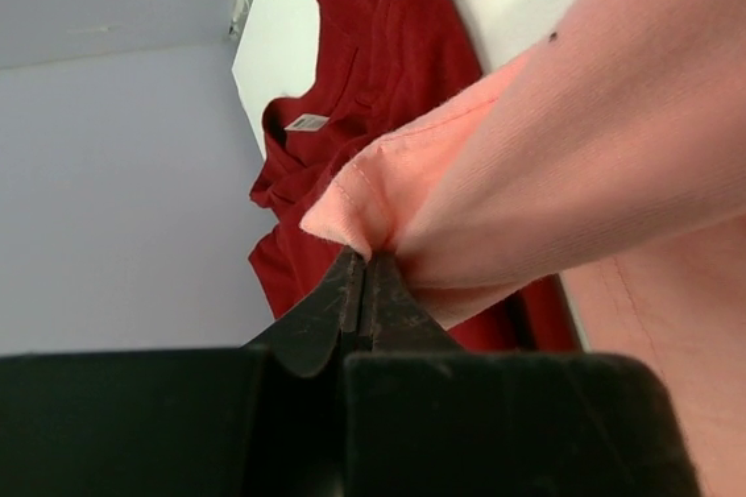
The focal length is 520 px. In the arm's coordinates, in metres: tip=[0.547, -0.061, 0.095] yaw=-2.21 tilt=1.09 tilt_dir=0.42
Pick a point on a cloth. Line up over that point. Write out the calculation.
Cloth: at (645, 137)
Where the gripper would land: (536, 202)
Offset right in the picture ≈ 0.055 m
Offset up in the picture ≈ 0.045 m
Picture right, in the arm's axes = (cos(yaw), sin(yaw)) = (cos(-2.21), sin(-2.21)) = (-0.597, -0.803)
Picture up, in the arm's axes = (-sin(yaw), cos(yaw)) = (0.803, -0.597)
Move = offset right * picture right + offset up * picture up = 0.055 * (-0.597, -0.803) + 0.045 * (0.803, -0.597) = (0.003, -0.071) m
Target = tip + move = (0.547, -0.061) + (0.003, -0.071) = (0.550, -0.132) m
Length of the move = sqrt(0.003^2 + (-0.071)^2) = 0.071 m
Lined up to begin with (within 0.02 m)? 0.071 >= 0.02, so no
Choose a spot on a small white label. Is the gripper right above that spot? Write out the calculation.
Small white label: at (307, 121)
Where the gripper would land: (536, 202)
Offset right in the picture ≈ -0.161 m
Offset up in the picture ≈ -0.009 m, ignoring height (the point only appears above the landing spot because of the viewpoint)
Picture right, in the arm's axes = (cos(yaw), sin(yaw)) = (cos(-2.21), sin(-2.21)) = (-0.597, -0.803)
Picture up, in the arm's axes = (-sin(yaw), cos(yaw)) = (0.803, -0.597)
Move = offset right * picture right + offset up * picture up = -0.161 * (-0.597, -0.803) + (-0.009) * (0.803, -0.597) = (0.089, 0.135) m
Target = tip + move = (0.547, -0.061) + (0.089, 0.135) = (0.636, 0.074) m
Length of the move = sqrt(0.089^2 + 0.135^2) = 0.162 m
Lined up (within 0.02 m)? 0.162 >= 0.02, so no
